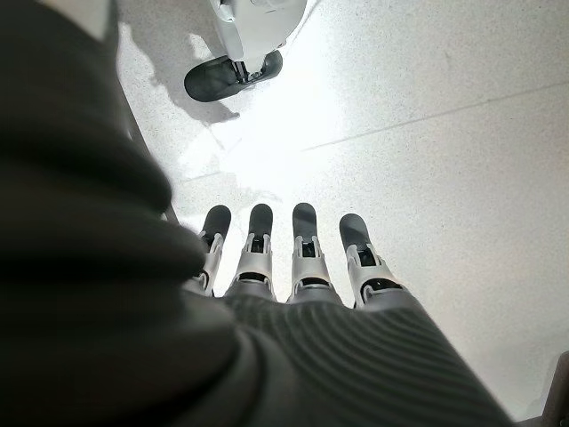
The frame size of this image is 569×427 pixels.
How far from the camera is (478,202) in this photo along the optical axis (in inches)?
23.25

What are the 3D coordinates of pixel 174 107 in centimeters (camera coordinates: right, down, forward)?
(-16.2, -16.0, 50.7)

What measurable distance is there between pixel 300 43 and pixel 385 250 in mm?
448

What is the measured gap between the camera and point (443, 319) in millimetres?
681

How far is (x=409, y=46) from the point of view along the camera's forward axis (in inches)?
19.60

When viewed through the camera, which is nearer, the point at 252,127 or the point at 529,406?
the point at 252,127

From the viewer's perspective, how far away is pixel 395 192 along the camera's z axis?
1.884ft

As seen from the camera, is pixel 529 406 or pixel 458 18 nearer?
pixel 458 18

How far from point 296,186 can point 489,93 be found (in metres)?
0.387

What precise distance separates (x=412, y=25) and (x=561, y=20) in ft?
0.864

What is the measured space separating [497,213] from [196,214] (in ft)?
2.055

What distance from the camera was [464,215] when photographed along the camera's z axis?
59.8 cm

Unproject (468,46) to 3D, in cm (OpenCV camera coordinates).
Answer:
(35.5, -26.0, 50.1)

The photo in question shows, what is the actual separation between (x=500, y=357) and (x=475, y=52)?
2.390ft

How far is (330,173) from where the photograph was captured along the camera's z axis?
0.554 m

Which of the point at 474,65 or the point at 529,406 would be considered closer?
the point at 474,65

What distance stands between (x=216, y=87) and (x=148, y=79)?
4.87 inches

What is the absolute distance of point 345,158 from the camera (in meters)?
0.547

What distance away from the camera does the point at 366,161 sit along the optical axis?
55.1cm

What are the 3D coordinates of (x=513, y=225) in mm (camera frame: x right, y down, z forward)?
(526, 62, 609)

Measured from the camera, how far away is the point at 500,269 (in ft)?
2.110
